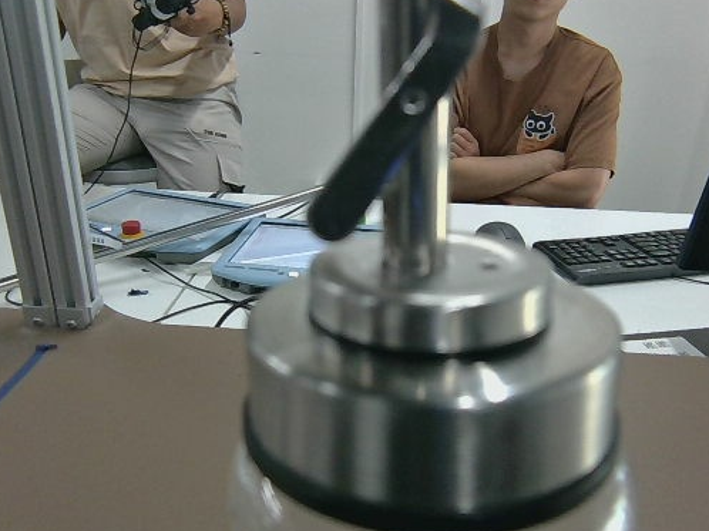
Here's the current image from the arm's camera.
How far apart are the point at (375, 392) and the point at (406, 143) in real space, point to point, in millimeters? My estimate is 78 mm.
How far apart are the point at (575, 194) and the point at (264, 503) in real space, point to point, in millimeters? My estimate is 1292 mm.
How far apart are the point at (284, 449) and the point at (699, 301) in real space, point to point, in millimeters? My estimate is 864 mm.
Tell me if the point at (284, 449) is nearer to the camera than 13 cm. no
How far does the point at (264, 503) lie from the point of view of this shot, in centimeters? Estimated at 23.8 cm.
